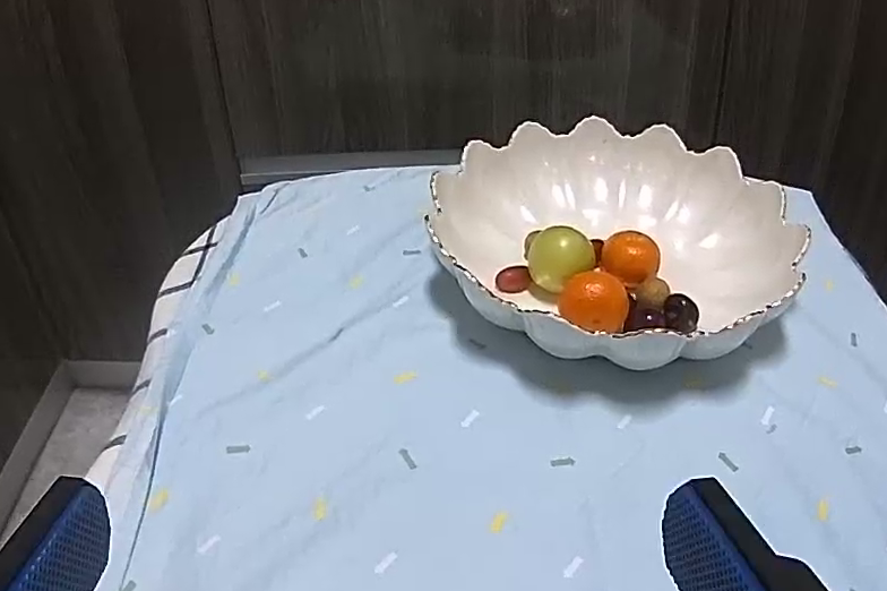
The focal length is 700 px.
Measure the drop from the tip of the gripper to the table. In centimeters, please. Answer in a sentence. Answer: I'd estimate 21.3 centimetres.
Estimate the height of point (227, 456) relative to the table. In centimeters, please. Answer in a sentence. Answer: Its height is 0.0 centimetres.
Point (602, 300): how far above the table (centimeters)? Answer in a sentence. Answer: It's 3.9 centimetres up.
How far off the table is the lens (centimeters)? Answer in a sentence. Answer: The camera is at 31.9 centimetres.
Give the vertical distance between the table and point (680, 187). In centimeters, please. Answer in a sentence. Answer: It's 3.5 centimetres up.
